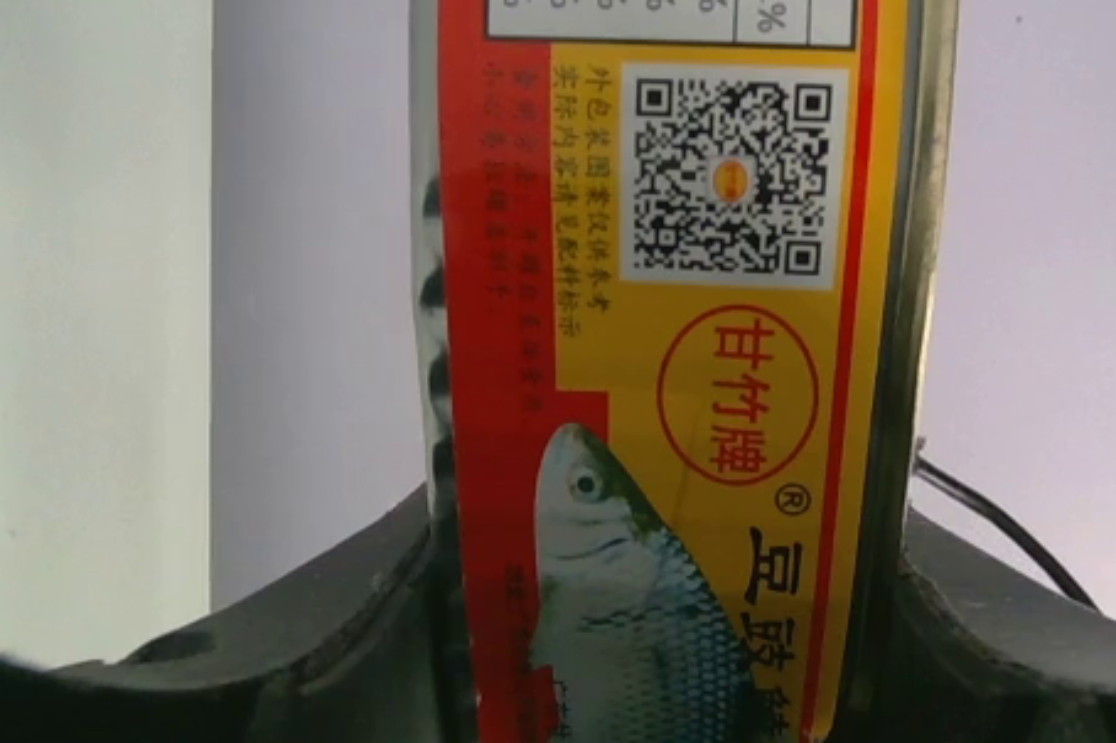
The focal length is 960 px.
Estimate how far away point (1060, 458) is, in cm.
64.6
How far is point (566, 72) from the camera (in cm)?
7.8
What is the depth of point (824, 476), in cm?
8.6
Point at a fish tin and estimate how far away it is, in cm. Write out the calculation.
Position in the image: (687, 1)
Endpoints: (419, 334), (925, 334)
Size in the image = 925 - 419 = 506 px
Actual size ≈ 4.4 cm
Depth = focal length · actual size / size in the image = 960 · 4.4 / 506 = 8.3 cm
